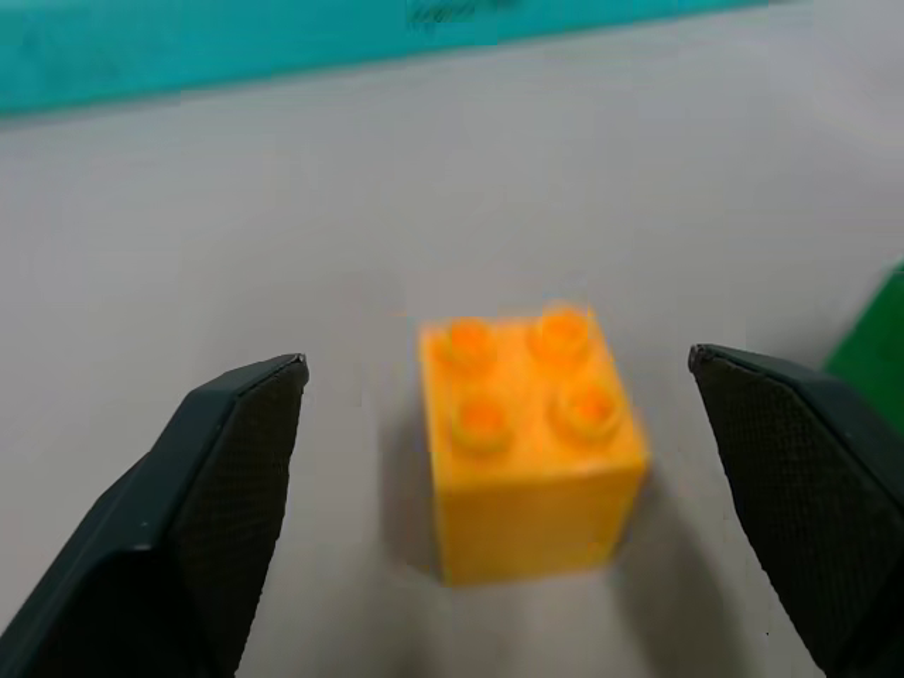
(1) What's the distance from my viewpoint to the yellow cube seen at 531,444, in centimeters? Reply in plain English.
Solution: The yellow cube seen at 531,444 lies at roughly 8.7 cm from the camera.
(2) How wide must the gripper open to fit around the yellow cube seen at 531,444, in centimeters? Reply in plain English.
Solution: To grasp the yellow cube seen at 531,444, the gripper must open about 3.4 cm.
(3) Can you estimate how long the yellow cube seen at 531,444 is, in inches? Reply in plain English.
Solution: Tip to tip, the yellow cube seen at 531,444 measures about 1.9 in.
